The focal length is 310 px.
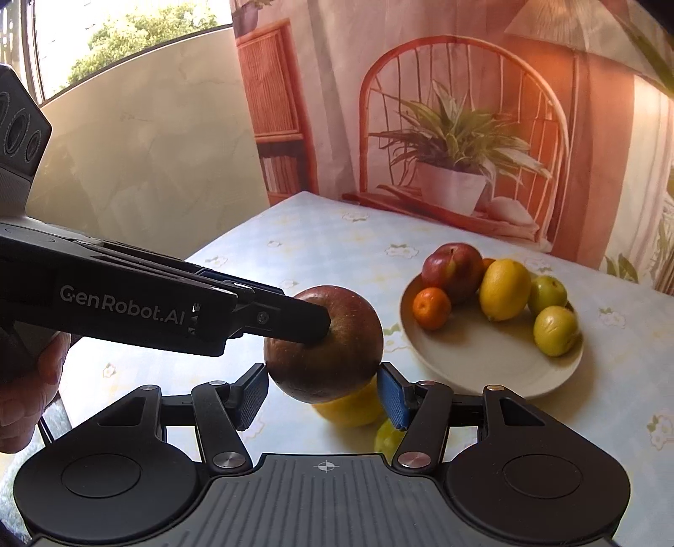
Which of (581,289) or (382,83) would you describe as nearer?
(581,289)

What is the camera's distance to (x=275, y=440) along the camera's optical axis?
233 millimetres

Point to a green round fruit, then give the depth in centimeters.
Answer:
(388, 438), 18.1 centimeters

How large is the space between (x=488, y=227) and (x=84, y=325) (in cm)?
60.7

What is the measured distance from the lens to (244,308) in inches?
4.56

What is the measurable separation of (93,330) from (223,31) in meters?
1.052

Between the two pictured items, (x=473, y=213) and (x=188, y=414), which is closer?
(x=188, y=414)

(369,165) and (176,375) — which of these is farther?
(369,165)

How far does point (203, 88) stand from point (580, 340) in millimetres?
1078

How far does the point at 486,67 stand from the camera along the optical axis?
1.166 feet

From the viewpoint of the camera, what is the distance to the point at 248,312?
117mm

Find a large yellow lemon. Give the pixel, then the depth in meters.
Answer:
(352, 406), 0.208 meters

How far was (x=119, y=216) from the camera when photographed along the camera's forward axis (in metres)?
0.912

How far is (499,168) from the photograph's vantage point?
1.488 feet

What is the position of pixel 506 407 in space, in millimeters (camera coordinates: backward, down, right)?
(-75, 33, 52)

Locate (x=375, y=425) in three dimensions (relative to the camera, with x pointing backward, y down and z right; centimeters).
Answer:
(-23.3, 10.4, 4.0)

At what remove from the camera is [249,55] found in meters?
0.591

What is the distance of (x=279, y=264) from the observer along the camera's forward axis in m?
0.438

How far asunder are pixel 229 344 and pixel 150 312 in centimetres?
26.4
